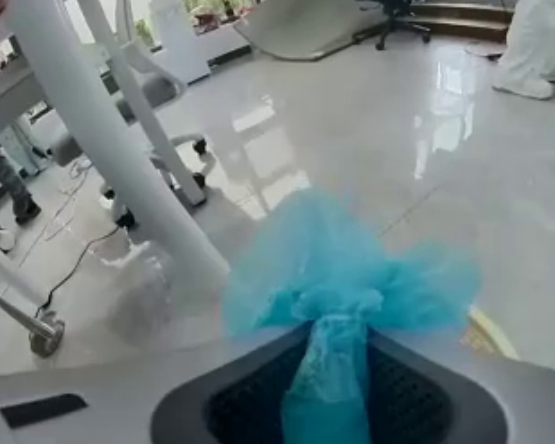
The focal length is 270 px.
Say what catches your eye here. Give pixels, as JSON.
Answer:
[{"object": "wad", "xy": [345, 272]}]

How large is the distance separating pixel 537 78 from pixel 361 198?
1.049m

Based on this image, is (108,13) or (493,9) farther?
(108,13)

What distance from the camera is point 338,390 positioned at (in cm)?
7.7

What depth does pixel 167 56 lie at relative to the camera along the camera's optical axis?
2257mm

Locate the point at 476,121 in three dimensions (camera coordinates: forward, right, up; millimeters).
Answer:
(784, 720, 366)

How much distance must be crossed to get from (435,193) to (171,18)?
2637 mm

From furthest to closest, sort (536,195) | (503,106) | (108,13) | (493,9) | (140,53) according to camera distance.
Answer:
(108,13)
(493,9)
(503,106)
(140,53)
(536,195)

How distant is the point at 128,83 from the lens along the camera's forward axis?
0.671 meters

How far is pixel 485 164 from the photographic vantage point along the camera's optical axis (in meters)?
0.636

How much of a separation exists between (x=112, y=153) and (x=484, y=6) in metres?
2.808

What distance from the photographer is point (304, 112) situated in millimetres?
1244

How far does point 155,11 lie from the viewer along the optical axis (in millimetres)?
1975

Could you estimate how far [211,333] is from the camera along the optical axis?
0.600 metres

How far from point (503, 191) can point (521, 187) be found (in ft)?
0.185

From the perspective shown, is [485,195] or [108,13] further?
[108,13]

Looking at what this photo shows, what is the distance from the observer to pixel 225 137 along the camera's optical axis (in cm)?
132.6

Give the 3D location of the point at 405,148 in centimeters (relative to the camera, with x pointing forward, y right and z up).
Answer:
(81.1, 41.6, 24.3)
